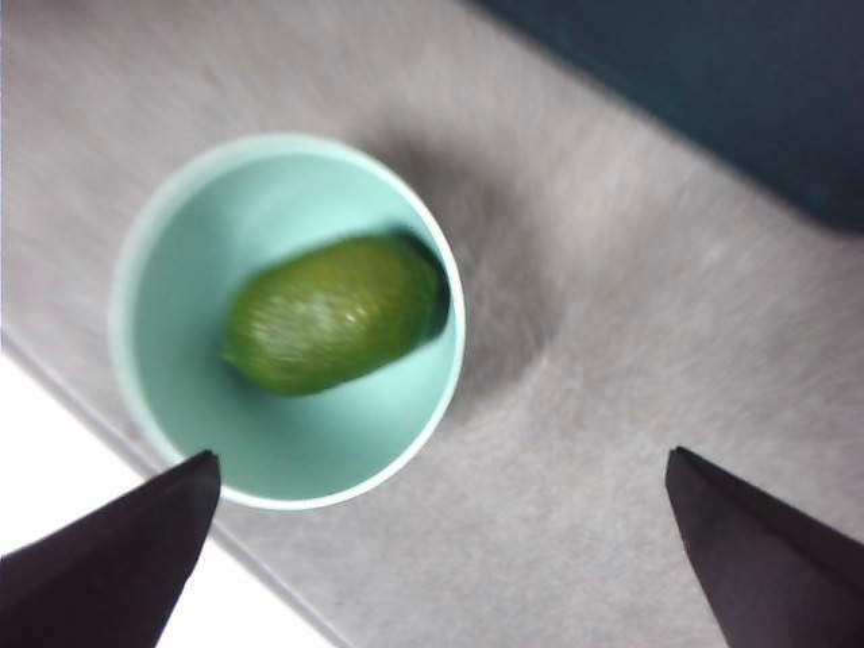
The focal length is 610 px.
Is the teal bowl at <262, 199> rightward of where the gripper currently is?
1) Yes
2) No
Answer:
2
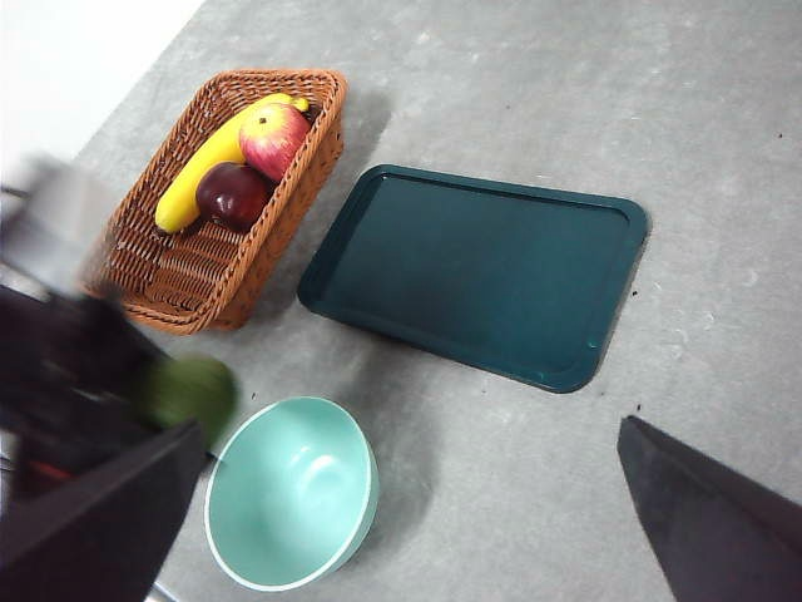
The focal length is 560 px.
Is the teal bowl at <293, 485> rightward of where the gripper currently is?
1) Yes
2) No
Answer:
2
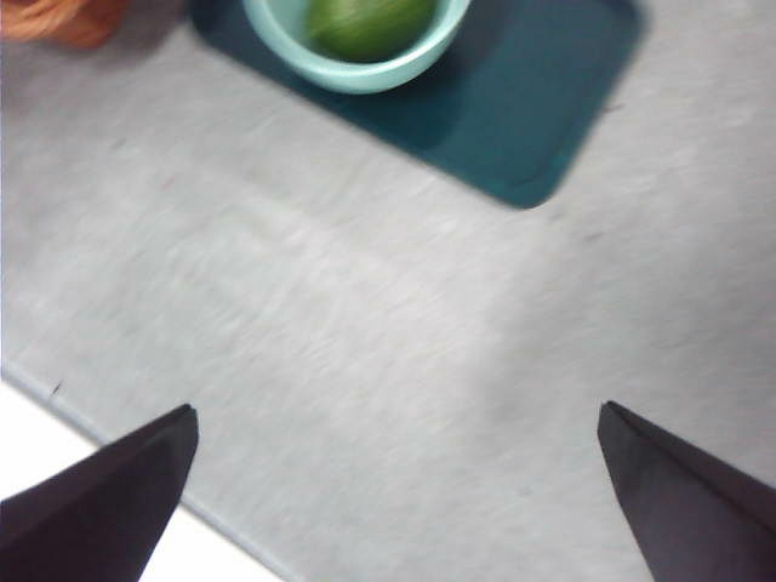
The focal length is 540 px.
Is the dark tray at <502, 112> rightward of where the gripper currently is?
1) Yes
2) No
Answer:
1
